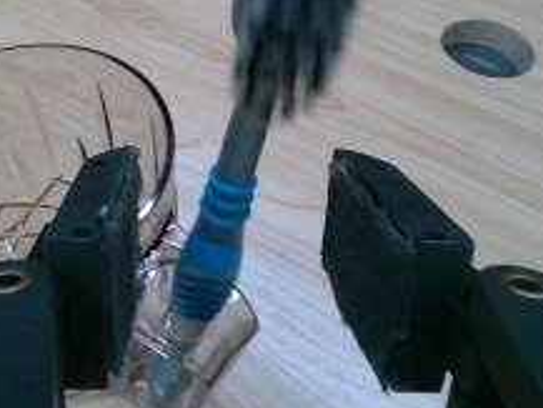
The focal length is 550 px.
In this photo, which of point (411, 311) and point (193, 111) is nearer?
point (411, 311)

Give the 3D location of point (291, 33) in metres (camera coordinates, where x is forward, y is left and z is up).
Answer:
(0.088, -0.003, 0.028)

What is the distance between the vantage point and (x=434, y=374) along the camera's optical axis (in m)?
0.08

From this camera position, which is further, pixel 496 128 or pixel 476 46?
pixel 476 46

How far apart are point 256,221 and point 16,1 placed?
21.3cm

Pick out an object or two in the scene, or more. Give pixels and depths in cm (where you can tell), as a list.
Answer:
- toothbrush (218, 239): 9.5 cm
- clear cut glass (16, 158)

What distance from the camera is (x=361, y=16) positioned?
12.91 inches

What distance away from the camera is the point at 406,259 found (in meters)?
0.08

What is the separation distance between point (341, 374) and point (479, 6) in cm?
24.7

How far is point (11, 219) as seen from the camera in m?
0.19

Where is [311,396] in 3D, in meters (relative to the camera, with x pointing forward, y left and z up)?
(0.201, -0.013, -0.068)

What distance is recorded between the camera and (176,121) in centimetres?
26.7

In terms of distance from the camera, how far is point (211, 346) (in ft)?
0.41

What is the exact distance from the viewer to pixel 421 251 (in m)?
0.08

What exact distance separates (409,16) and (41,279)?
311 mm

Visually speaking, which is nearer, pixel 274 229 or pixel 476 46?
pixel 274 229

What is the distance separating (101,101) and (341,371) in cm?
12.9

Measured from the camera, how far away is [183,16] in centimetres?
31.5
